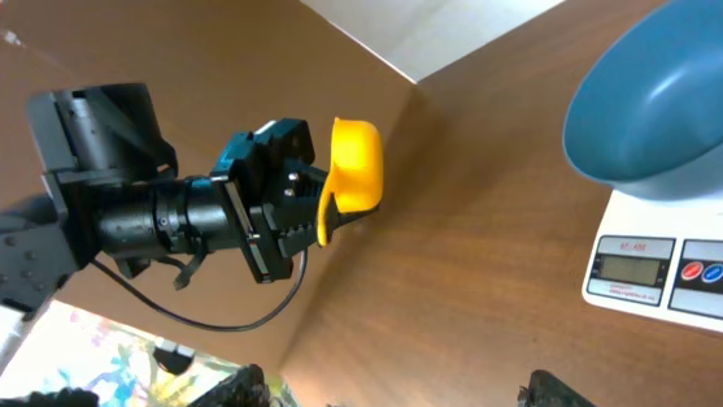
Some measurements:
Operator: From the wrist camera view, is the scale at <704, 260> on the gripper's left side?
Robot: no
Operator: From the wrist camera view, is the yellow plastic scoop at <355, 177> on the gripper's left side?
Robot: yes
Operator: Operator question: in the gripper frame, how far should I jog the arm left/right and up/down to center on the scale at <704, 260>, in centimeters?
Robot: Go 22 cm right and 7 cm down.
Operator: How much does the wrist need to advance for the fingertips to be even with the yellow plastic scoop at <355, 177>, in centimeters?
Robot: Around 19 cm forward.
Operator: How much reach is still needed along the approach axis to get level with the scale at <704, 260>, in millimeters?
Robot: 198 mm or so.
